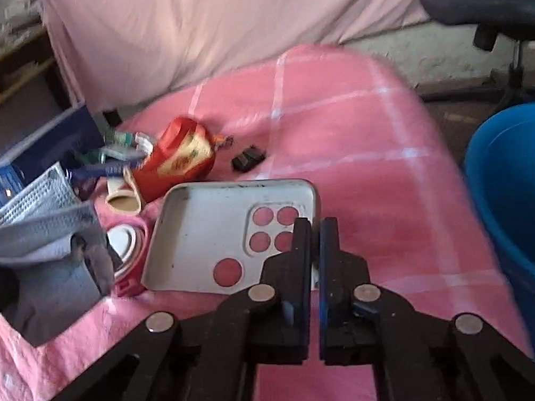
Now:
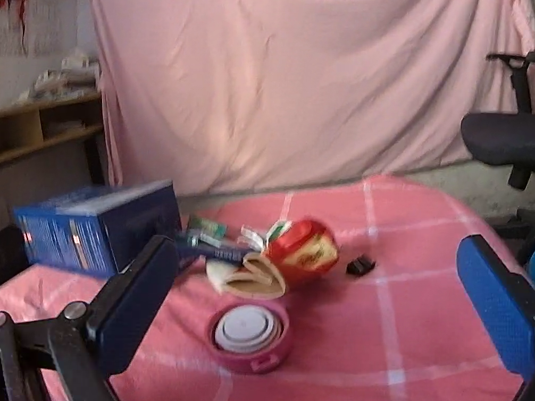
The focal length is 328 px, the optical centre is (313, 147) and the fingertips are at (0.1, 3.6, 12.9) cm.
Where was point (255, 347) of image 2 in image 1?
[119, 269]
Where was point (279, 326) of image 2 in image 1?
[140, 244]
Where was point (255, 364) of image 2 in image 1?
[117, 289]
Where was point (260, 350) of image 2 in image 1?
[123, 274]
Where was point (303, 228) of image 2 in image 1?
[176, 128]
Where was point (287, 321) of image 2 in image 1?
[146, 238]
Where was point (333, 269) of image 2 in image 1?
[216, 167]
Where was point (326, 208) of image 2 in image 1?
[235, 92]
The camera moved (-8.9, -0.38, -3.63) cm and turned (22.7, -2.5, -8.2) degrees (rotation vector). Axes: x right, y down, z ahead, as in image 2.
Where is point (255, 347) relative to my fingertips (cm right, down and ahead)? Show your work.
In image 1: (119, 269)
Lens distortion: too large to triangulate
Depth ≈ 16.4 cm
Right of the camera ≈ -3.4 cm
Down from the camera ≈ 11.7 cm
From the fingertips = (right, down, depth) − fingertips = (-3.4, 11.7, 16.4) − (0.1, 3.6, 12.9) = (-3.5, 8.1, 3.5) cm
Would the fingertips close on that exact spot? no
